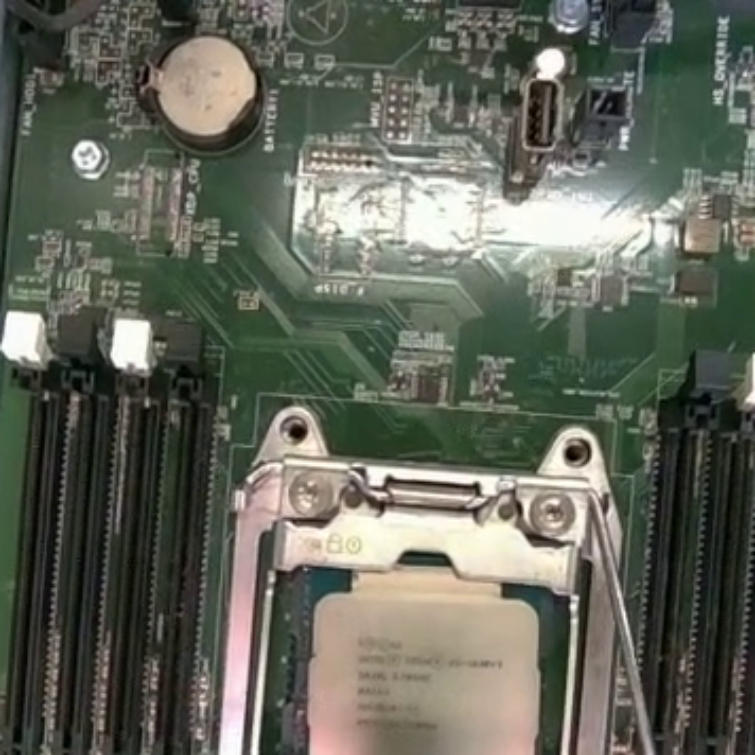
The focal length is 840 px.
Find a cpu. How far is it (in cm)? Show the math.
Pixel: (425, 681)
Edge pixels: (307, 677), (540, 695)
Span in the image = √((540 − 307)² + (695 − 677)²) = 234 px
Actual span ≈ 4.4 cm
Depth = focal length × actual span / span in the image = 840 × 4.4 / 234 = 15.8 cm
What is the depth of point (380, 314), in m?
0.170
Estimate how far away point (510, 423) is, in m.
0.169
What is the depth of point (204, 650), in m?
0.170
